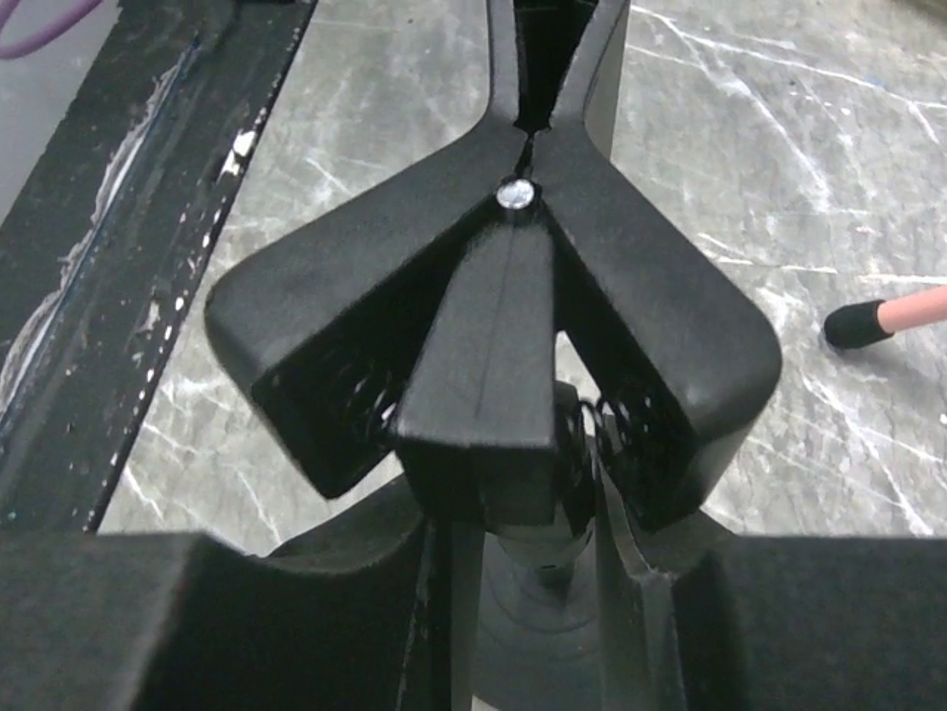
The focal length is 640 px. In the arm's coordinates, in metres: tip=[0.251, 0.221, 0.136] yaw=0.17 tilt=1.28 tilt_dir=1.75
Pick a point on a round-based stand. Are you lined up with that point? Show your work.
Round-based stand: pixel (534, 665)
Going straight down, the gripper lands at: (541, 433)
Offset right in the picture ≈ -0.012 m
Offset up in the picture ≈ -0.054 m
Picture right, in the arm's axes = (cos(yaw), sin(yaw)) = (cos(0.17), sin(0.17)) = (0.986, 0.169)
Picture up, in the arm's axes = (-sin(yaw), cos(yaw)) = (-0.169, 0.986)
Move = offset right × picture right + offset up × picture up = -0.012 × (0.986, 0.169) + (-0.054) × (-0.169, 0.986) = (-0.003, -0.055) m
New position = tip + move = (0.251, 0.221) + (-0.003, -0.055) = (0.248, 0.166) m
Distance to move = √((-0.003)² + (-0.055)²) = 0.055 m
Lined up (within 0.02 m)? 0.055 ≥ 0.02, so no
